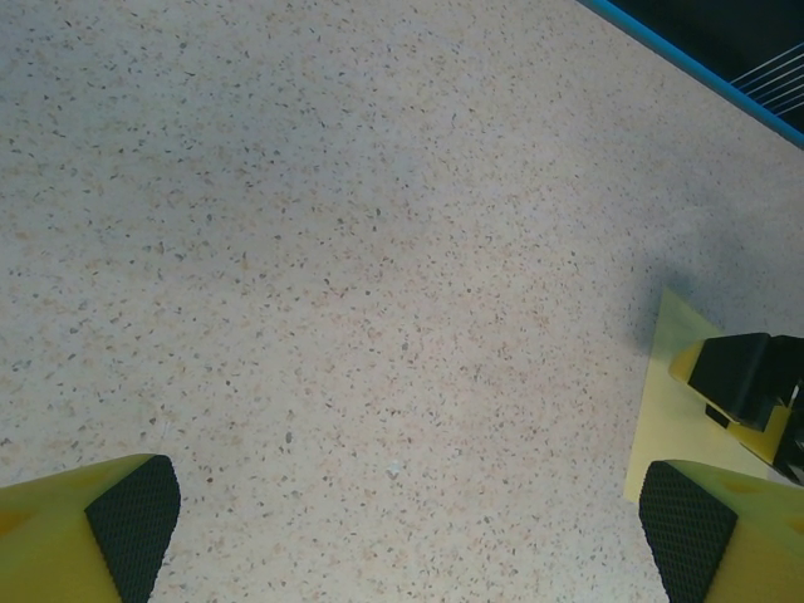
Question: Robot self-check: advance 49cm in gripper direction; still short of the paper near <673, 427>? Answer yes or no.
Answer: no

Question: Where does the paper near <673, 427> sit laterally compared with the fingertips?
Answer: 22.1cm right

